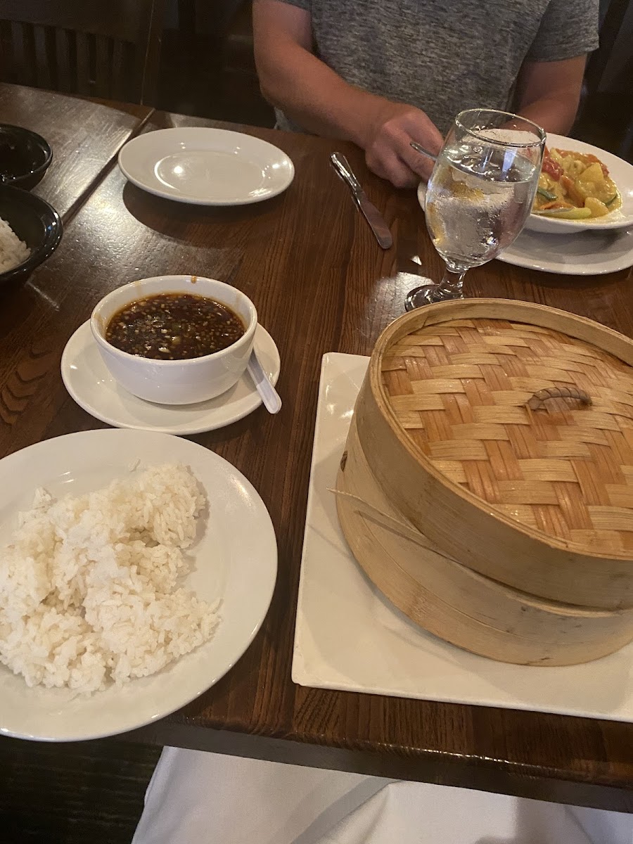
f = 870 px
Depth to the bowl of dipping sauce at [174, 337], please.
Answer:
65.1 centimetres
Depth to the stemmed water glass, please.
Answer:
71.2 centimetres
Depth to the butter knife, please.
Answer:
91.2 centimetres
Depth to the white saucer at [149, 413], please.
Answer:
62.5 centimetres
Depth to the white ceramic bowl at [176, 371], please.
Answer:
59.6 centimetres
